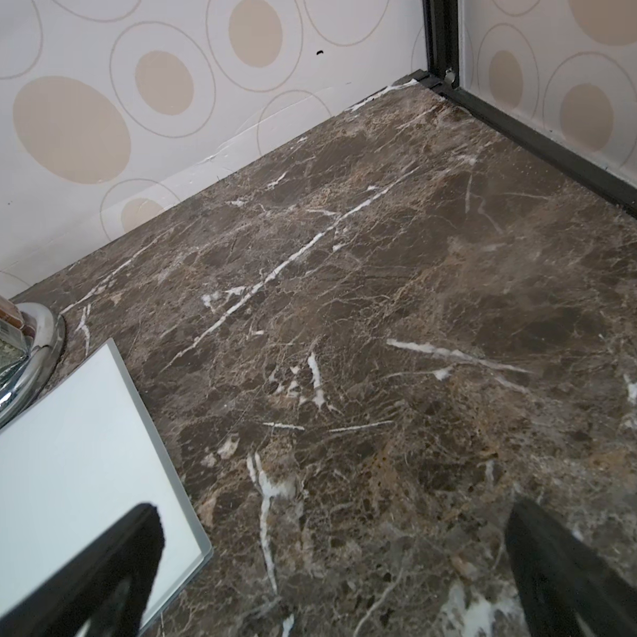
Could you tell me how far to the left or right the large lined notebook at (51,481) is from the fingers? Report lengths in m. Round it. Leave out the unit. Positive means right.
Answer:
-0.21
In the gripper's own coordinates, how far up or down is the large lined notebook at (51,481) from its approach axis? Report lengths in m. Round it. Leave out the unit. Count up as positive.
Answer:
-0.13
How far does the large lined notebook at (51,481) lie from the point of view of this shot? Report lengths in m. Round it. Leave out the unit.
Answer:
0.26
